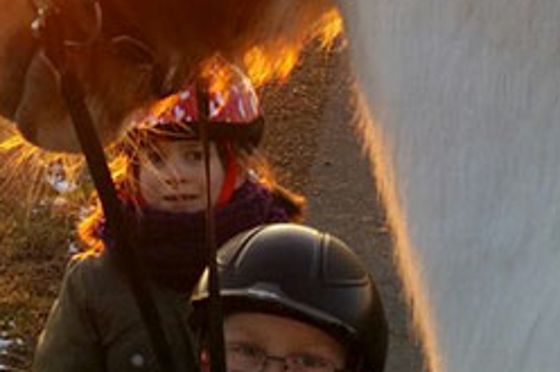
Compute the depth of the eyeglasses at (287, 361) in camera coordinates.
186.3cm.
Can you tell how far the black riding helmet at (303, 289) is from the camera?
186.0cm.
